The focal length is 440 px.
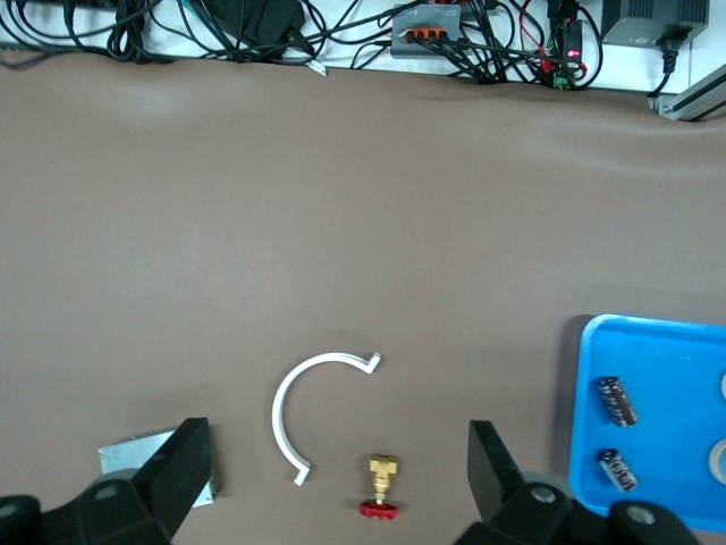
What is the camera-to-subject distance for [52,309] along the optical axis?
1.993ft

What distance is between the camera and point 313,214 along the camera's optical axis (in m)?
0.619

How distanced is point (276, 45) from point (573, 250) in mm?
507

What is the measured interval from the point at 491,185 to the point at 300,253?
28.7 cm

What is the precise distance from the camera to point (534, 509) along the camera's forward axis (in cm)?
9.9

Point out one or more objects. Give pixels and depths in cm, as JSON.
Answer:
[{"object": "tray", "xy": [670, 341], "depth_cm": 60.7}, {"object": "capacitors", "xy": [614, 469], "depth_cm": 56.8}]

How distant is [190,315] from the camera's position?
1.994 feet

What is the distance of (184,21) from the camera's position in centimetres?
63.0

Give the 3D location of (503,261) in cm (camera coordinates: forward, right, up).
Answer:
(61.5, 19.1, 2.2)

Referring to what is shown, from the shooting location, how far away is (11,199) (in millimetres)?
617

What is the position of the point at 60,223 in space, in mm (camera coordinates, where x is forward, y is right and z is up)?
(616, -432, 77)

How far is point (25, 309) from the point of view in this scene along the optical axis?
1.992ft

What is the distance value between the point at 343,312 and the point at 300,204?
0.535 ft

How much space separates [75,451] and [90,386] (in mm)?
88

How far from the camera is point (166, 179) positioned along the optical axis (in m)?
0.621
